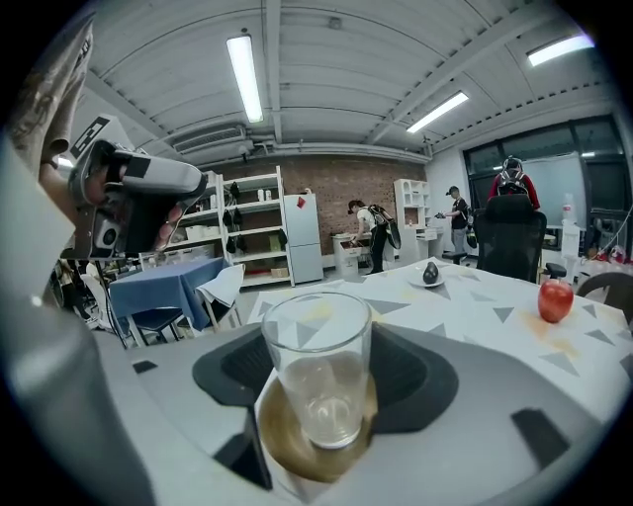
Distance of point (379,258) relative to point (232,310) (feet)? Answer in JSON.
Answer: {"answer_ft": 7.0}
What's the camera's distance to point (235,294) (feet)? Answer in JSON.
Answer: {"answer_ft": 2.9}
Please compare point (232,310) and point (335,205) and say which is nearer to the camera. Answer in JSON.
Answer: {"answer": "point (232,310)"}
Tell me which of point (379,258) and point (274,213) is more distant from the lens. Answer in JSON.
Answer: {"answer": "point (274,213)"}
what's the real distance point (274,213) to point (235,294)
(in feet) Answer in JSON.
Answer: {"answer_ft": 7.1}
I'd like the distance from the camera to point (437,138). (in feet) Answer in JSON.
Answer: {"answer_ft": 8.3}
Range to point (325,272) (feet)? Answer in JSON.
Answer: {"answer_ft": 10.4}
